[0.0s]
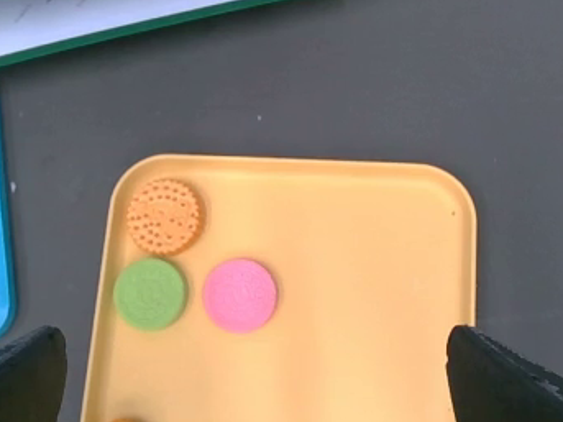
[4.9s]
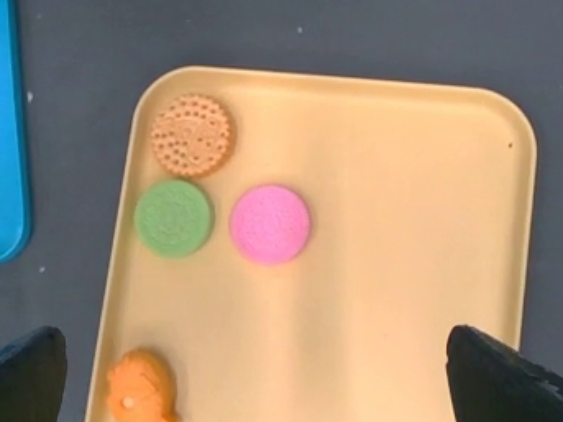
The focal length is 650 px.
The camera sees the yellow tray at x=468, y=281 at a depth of 341 millimeters.
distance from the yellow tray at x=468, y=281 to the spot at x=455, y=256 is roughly 15 millimeters
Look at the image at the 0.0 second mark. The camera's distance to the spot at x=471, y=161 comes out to 398 millimeters.
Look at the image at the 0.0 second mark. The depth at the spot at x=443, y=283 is 376 millimeters.
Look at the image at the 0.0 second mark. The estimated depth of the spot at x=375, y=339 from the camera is 371 millimeters.
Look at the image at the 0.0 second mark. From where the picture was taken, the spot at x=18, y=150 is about 429 millimeters away.
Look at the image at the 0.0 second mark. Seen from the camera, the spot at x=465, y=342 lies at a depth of 138 millimeters.
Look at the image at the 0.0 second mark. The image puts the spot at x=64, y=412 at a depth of 378 millimeters.
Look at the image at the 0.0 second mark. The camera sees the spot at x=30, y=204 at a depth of 417 millimeters.
